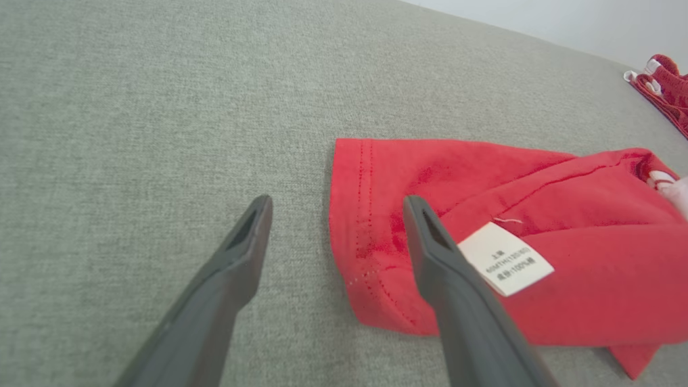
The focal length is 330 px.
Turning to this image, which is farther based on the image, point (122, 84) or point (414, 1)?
point (414, 1)

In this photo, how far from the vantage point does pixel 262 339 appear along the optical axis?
109mm

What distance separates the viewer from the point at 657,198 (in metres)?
0.189

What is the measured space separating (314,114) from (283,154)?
0.033m

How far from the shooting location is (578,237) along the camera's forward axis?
0.433 feet

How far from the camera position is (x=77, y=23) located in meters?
0.154

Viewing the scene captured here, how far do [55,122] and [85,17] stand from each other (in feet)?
0.251

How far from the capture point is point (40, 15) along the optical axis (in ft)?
0.491

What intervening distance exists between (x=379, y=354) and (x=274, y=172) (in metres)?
0.080

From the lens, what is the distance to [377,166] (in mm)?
147

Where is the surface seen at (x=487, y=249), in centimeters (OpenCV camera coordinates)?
(5.3, 2.1, 12.8)

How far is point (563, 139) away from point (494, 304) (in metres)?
0.220

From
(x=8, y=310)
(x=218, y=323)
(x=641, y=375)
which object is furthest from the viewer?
(x=641, y=375)

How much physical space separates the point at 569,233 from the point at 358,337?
9.2cm

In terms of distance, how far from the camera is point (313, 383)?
0.109 meters

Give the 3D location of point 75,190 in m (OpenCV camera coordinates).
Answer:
(-0.094, -0.001, 0.111)

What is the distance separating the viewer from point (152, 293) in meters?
0.104

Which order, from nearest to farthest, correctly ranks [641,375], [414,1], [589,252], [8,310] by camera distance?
[8,310], [589,252], [641,375], [414,1]

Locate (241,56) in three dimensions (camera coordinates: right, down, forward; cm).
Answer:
(-5.7, -7.5, 17.5)

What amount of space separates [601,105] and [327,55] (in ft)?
0.894

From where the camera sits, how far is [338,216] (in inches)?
5.28

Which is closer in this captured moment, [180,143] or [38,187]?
[38,187]

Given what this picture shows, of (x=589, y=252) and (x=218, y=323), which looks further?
(x=589, y=252)
